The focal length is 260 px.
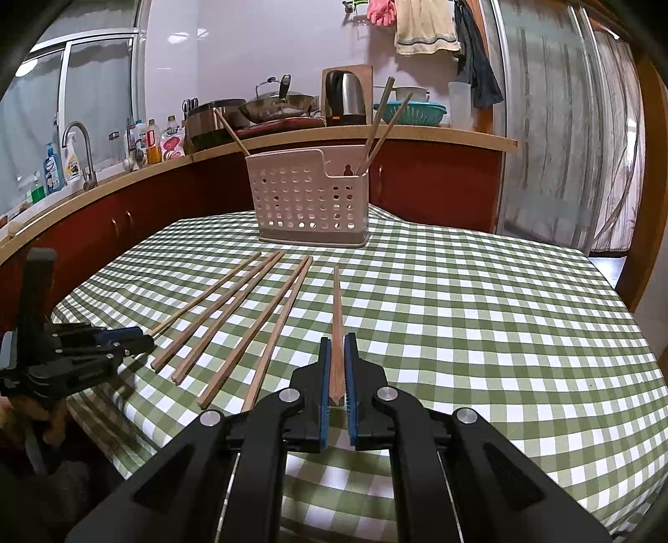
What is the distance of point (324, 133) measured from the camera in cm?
63.3

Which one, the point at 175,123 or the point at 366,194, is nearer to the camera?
the point at 366,194

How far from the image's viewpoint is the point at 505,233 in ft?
4.14

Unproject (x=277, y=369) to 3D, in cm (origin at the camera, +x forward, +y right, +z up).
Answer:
(19.3, -4.6, -6.9)

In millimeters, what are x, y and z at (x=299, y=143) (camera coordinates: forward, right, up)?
(682, -108, 415)

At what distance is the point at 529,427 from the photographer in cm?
11.9

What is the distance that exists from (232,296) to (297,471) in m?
0.21

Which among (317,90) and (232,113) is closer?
(232,113)

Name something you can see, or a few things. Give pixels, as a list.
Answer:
- single chopstick (337,308)

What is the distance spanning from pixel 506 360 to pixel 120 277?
58.5cm

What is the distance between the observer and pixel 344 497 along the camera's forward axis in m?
0.10

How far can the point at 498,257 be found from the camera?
1.068 feet

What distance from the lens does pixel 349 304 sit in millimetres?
260

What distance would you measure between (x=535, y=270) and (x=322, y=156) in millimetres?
342

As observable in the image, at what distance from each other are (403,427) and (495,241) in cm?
41.6

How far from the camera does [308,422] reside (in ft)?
0.22

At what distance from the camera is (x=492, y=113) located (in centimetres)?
79.5

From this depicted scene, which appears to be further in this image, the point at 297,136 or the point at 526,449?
the point at 297,136
